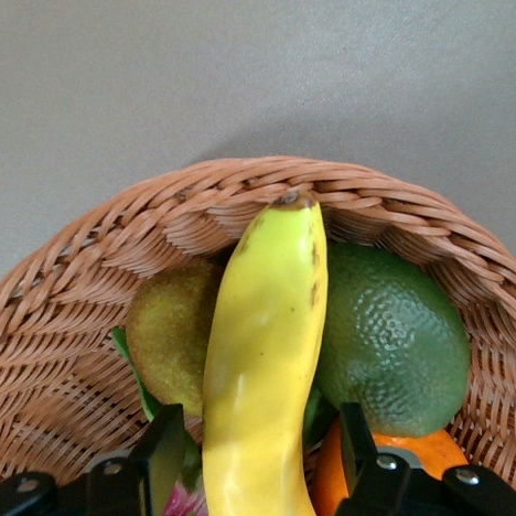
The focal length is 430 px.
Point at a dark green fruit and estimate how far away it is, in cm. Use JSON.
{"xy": [391, 331], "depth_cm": 14.9}
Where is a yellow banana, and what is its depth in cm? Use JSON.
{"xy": [265, 364], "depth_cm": 13.1}
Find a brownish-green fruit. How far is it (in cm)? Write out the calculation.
Position in the image: (168, 331)
Opposite edges: (158, 399), (179, 266)
Apparent size = √((179 − 158)² + (399 − 266)²) = 135 px
True size ≈ 5.4 cm
Depth = focal length × true size ÷ apparent size = 430 × 5.4 ÷ 135 = 17.2 cm
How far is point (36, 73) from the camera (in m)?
0.19
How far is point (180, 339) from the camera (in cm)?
15.9
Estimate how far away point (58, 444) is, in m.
0.21
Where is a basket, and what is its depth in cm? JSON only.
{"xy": [66, 254], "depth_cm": 14.8}
